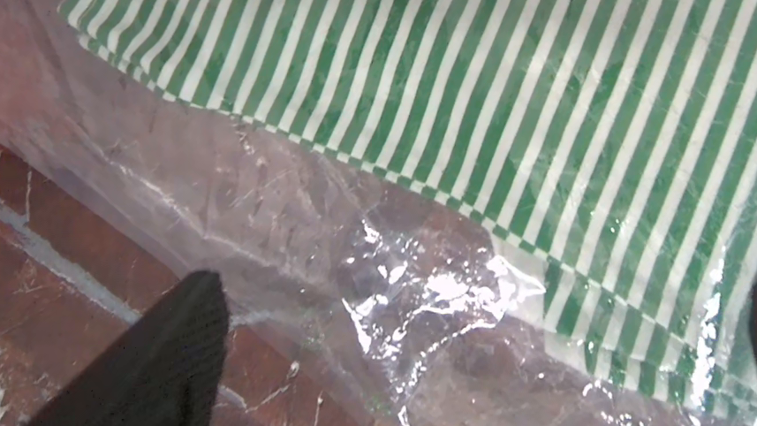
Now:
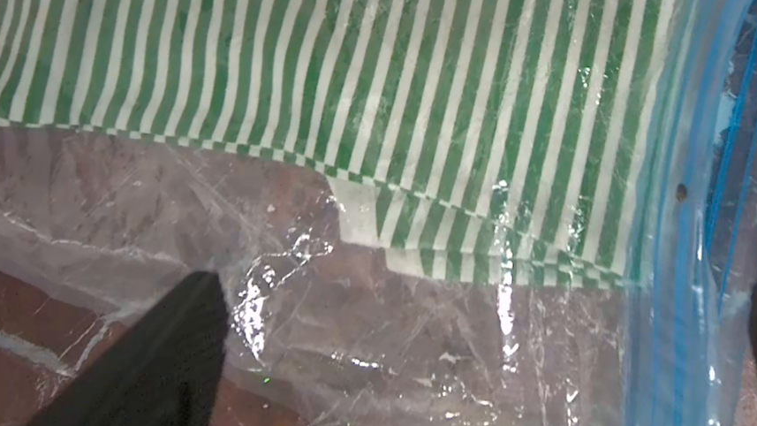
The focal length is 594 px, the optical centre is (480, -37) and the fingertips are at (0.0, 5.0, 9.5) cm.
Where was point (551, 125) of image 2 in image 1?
[751, 244]
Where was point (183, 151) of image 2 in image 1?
[339, 166]
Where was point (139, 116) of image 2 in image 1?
[303, 120]
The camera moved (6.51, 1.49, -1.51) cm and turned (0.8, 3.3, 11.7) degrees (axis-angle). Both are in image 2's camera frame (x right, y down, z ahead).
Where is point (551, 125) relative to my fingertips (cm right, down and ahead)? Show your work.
In image 1: (751, 244)
Lens distortion: small
Corrected for the turn = (751, 244) rotated by (-0.8, -3.3, -11.7) degrees = (763, 190)
Shift in x = 763 − 551 = 212 px
Pixels from centre = 763 − 480 = 283 px
Depth = (focal length × move right − pixels from centre × move ahead) / shift = (594 × 6.51 − 283 × (-1.51)) / 212 = (3866.94 − (-427.33)) / 212 = 4294.27 / 212 = 20.3 cm
Right of the camera ≈ 2.4 cm
Down from the camera ≈ 5.2 cm
Offset = (right, down, depth) − fingertips = (2.4, 5.2, 20.3) − (0.0, 5.0, 9.5) = (2.4, 0.2, 10.8) cm
Between the fingers? no
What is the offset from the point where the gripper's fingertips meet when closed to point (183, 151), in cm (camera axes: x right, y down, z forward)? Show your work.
In image 1: (339, 166)
Lens distortion: small
Corrected for the turn = (339, 166) rotated by (-0.8, -3.3, -11.7) degrees = (348, 206)
Shift in x = 348 − 183 = 165 px
Pixels from centre = 348 − 480 = -132 px
Depth = (focal length × move right − pixels from centre × move ahead) / shift = (594 × 6.51 − (-132) × (-1.51)) / 165 = (3866.94 − 199.32) / 165 = 3667.62 / 165 = 22.2 cm
Right of the camera ≈ -11.1 cm
Down from the camera ≈ 6.6 cm
Offset = (right, down, depth) − fingertips = (-11.1, 6.6, 22.2) − (0.0, 5.0, 9.5) = (-11.1, 1.6, 12.7) cm
Between the fingers? no
